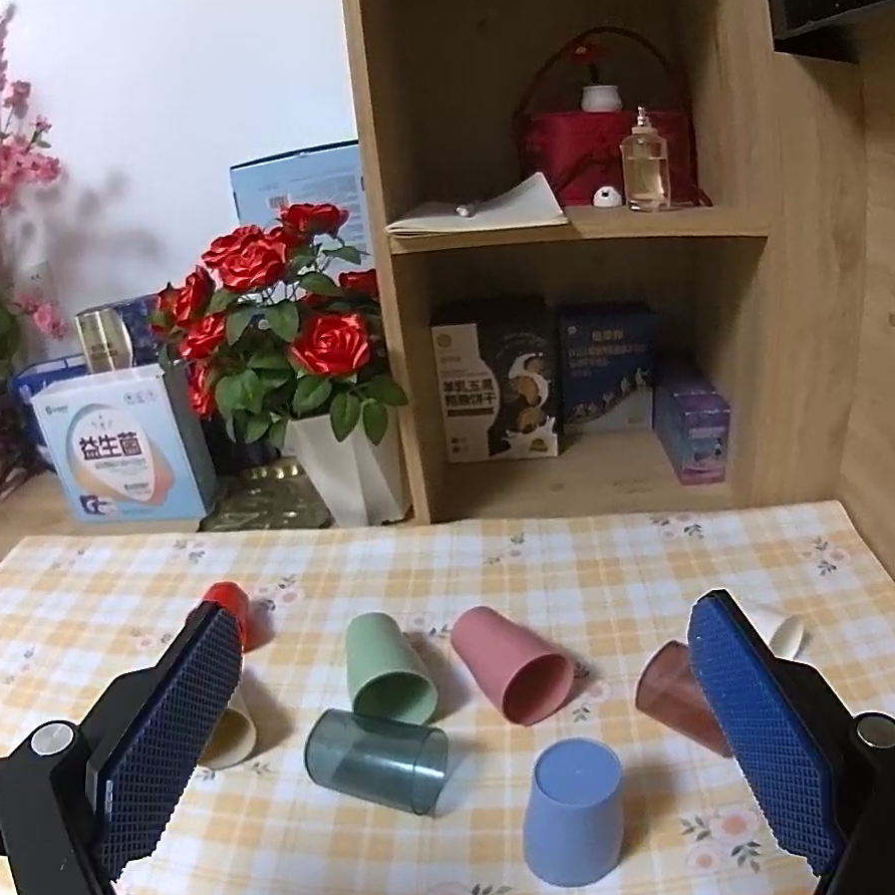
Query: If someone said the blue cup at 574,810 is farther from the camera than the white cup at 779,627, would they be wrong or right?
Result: wrong
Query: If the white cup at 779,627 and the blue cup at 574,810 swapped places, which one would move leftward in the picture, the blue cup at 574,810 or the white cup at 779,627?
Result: the white cup
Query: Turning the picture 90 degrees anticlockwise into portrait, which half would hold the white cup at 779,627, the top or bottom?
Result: top
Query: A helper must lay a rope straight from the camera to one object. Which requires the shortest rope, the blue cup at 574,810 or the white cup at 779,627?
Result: the blue cup
